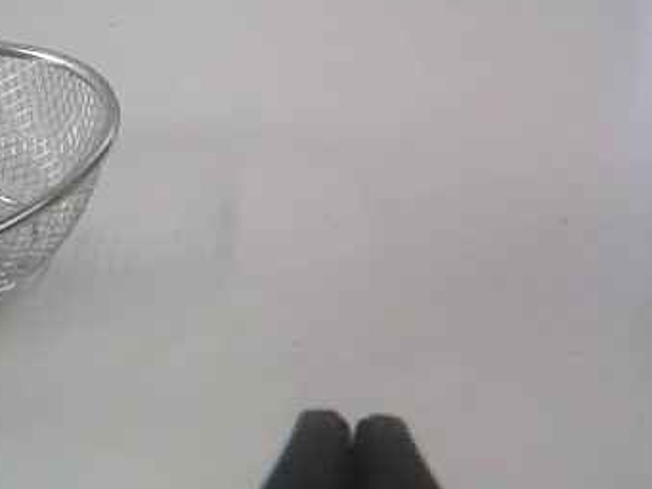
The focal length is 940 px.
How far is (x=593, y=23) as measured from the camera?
0.601 metres

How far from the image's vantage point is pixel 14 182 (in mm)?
472

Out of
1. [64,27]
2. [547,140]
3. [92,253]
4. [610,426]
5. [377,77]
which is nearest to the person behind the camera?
[610,426]

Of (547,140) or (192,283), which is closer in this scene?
(192,283)

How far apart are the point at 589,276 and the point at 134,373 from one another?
0.630ft

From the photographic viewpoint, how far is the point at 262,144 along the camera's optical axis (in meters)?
0.509

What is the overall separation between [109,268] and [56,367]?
65 mm

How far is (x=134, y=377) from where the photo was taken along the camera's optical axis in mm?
370

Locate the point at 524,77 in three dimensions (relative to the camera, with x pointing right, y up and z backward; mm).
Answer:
(117, 98, -549)

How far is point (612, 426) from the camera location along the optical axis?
33.1 cm

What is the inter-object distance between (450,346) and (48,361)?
16.0 centimetres

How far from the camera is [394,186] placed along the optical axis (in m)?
0.465

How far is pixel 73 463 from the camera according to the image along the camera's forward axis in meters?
0.337

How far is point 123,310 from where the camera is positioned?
404 mm

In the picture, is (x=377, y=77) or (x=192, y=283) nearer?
(x=192, y=283)

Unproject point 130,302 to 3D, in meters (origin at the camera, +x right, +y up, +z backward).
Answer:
(-0.084, -0.025, -0.408)

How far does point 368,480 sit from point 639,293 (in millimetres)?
315

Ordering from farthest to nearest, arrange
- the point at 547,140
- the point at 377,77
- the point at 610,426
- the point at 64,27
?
1. the point at 64,27
2. the point at 377,77
3. the point at 547,140
4. the point at 610,426

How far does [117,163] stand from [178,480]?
226mm

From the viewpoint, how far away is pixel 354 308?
0.392 metres

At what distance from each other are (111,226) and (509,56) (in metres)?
0.266

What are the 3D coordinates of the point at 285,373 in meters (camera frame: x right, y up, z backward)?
(-0.015, -0.050, -0.365)

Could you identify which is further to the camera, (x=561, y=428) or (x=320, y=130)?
(x=320, y=130)
